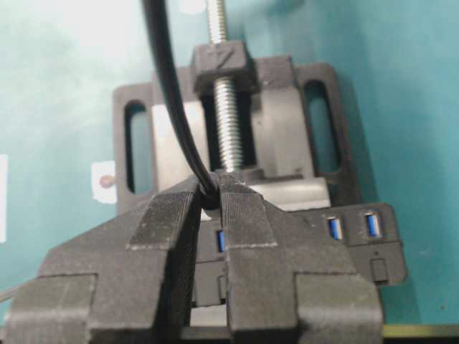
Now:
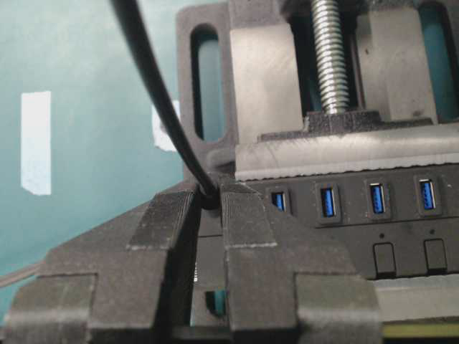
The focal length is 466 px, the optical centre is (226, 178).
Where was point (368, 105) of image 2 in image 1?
[259, 164]
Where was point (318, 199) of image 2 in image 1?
[215, 239]
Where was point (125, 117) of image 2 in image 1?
[70, 176]
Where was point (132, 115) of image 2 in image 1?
[76, 174]
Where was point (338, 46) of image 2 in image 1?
[234, 119]
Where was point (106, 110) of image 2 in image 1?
[54, 170]
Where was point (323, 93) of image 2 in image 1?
[222, 155]
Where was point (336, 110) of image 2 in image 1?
[232, 169]
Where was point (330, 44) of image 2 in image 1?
[228, 117]
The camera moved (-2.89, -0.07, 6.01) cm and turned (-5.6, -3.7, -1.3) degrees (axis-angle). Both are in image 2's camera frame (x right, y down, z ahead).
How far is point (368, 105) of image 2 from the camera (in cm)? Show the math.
Same point in image 1: (259, 164)
Lens distortion: small
Corrected for the turn = (259, 164) rotated by (5.6, 3.7, 1.3) degrees = (291, 119)
Parallax in x = 291 − 368 = -77 px
Pixels from centre = 291 − 226 = 65 px
Depth = (focal length × move right − pixels from centre × move ahead) ÷ parallax = (466 × (-2.89) − 65 × 6.01) ÷ (-77) = (-1346.74 − 390.65) ÷ (-77) = -1737.39 ÷ (-77) = 22.6 cm
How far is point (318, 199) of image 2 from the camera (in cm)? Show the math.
Same point in image 1: (215, 239)
Lens distortion: small
Corrected for the turn = (215, 239) rotated by (5.6, 3.7, 1.3) degrees = (244, 193)
Parallax in x = 244 − 318 = -74 px
Pixels from centre = 244 − 226 = 18 px
Depth = (focal length × move right − pixels from centre × move ahead) ÷ parallax = (466 × (-2.89) − 18 × 6.01) ÷ (-74) = (-1346.74 − 108.18) ÷ (-74) = -1454.92 ÷ (-74) = 19.7 cm
